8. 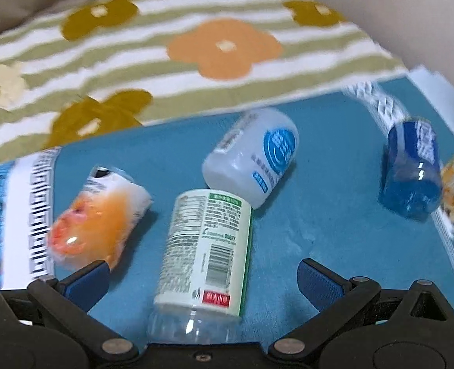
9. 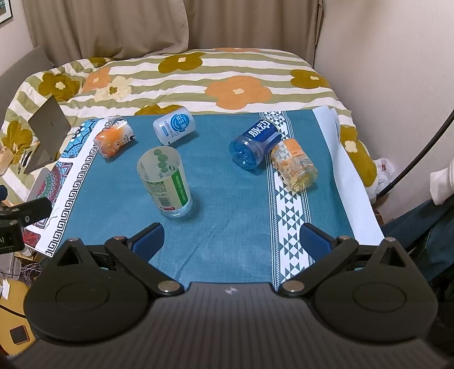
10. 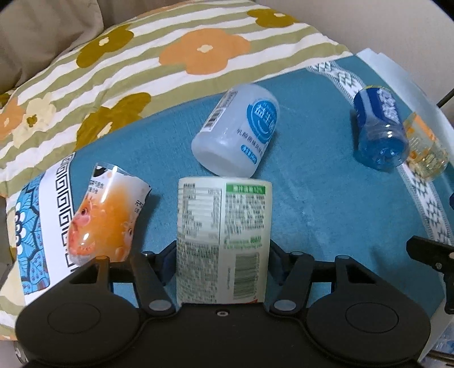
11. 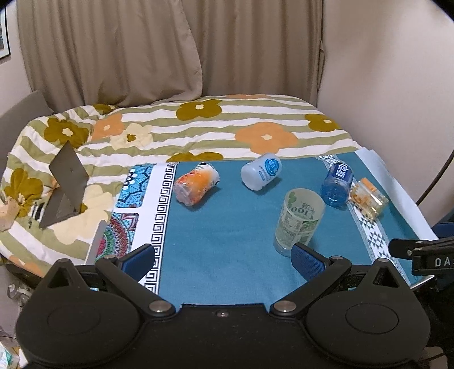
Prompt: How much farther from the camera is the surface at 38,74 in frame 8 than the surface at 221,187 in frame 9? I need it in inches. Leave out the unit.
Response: 11

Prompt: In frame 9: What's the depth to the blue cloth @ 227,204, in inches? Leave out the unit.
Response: 13

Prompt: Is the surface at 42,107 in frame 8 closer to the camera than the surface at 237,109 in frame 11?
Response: yep

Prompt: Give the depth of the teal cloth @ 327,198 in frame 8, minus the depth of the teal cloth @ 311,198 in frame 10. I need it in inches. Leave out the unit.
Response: 3

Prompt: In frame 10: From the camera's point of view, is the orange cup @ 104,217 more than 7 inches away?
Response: nope

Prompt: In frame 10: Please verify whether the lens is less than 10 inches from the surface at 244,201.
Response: yep

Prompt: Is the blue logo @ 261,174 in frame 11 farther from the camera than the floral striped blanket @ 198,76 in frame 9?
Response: nope

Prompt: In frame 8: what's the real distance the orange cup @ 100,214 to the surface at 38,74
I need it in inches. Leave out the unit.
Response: 27

